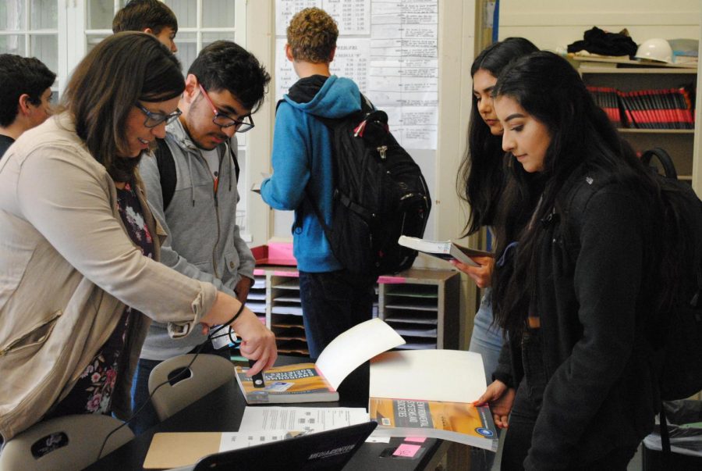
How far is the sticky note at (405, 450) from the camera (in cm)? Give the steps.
Opposite edges: (392, 454), (421, 446)
Physical span ≈ 5.5 cm
Apparent span = √((421 - 392)² + (454 - 446)²) = 30 px
Focal length ≈ 750 px
Distance from the camera = focal length · physical span / apparent span = 750 · 5.5 / 30 = 137.5 cm
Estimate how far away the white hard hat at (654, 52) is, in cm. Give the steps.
Opposite edges: (637, 49), (672, 55)
Physical span ≈ 24.8 cm
Apparent span = √((672 - 637)² + (55 - 49)²) = 36 px
Distance from the camera = focal length · physical span / apparent span = 750 · 24.8 / 36 = 516.7 cm
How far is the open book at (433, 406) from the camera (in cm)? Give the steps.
Opposite edges: (369, 411), (490, 412)
Physical span ≈ 26.7 cm
Apparent span = √((490 - 369)² + (412 - 411)²) = 121 px
Distance from the camera = focal length · physical span / apparent span = 750 · 26.7 / 121 = 165.5 cm
